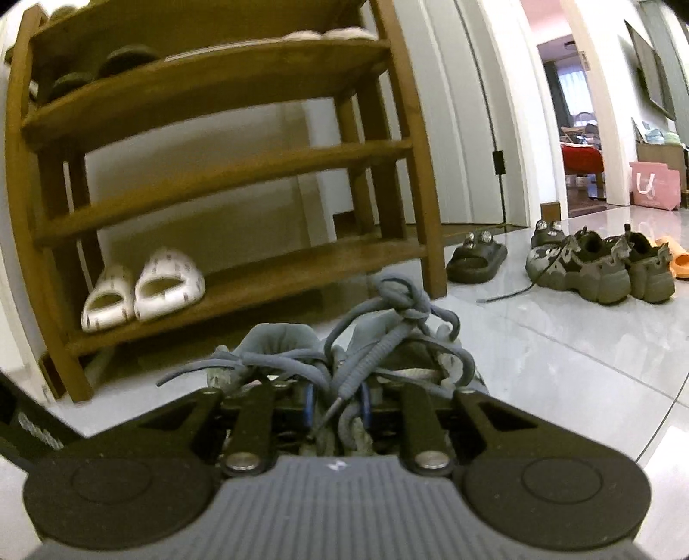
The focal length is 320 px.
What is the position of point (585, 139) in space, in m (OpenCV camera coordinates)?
(3.754, -2.295, 3.449)

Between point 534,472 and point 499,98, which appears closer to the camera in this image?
point 534,472

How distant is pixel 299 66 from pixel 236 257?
0.47 m

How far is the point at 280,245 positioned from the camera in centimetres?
80.4

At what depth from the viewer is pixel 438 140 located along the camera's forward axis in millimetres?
1259

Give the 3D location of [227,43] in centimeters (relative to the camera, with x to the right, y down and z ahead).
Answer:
(-26.1, -58.1, 56.5)

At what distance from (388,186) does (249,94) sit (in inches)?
13.49

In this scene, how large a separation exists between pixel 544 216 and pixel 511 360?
1.04 metres

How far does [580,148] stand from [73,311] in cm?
395.1

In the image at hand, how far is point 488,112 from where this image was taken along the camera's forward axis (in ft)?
3.41

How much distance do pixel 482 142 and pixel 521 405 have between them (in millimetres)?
1174

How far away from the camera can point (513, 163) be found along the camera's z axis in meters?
1.05

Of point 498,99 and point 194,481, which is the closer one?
point 194,481

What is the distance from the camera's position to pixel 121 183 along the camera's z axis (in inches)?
24.76

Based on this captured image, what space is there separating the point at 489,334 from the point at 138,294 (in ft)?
1.69

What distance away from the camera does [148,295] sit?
43.4 centimetres

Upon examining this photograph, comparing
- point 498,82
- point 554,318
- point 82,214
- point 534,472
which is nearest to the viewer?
point 534,472

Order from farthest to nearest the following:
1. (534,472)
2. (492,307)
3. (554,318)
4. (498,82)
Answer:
(498,82) → (492,307) → (554,318) → (534,472)

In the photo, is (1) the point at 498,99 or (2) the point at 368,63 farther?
(1) the point at 498,99

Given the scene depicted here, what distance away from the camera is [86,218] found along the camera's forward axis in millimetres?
344

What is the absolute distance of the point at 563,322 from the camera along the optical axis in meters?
0.39

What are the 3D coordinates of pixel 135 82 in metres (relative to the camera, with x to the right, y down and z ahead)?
(-0.298, -0.305, 0.332)

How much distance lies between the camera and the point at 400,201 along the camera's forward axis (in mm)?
612
